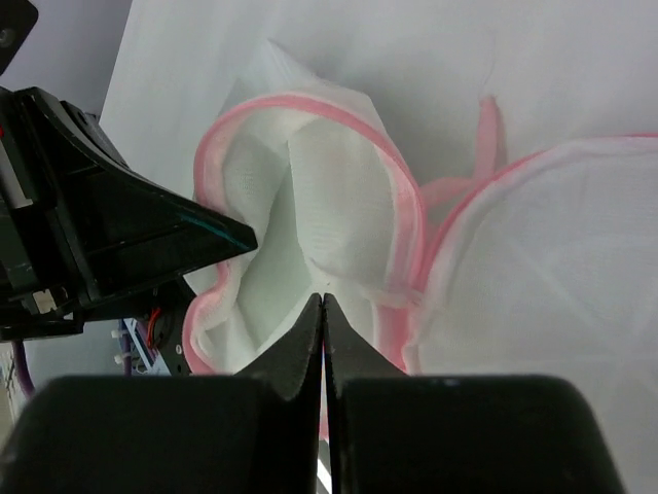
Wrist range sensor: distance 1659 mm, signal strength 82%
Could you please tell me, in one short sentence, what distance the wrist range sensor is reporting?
The wrist range sensor reports 1659 mm.
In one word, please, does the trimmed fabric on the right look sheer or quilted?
Sheer
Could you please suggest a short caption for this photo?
Gripper above pink-trimmed white fabric
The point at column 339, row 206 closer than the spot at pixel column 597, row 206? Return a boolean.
false
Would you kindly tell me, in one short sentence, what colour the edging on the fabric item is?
The edging is pink.
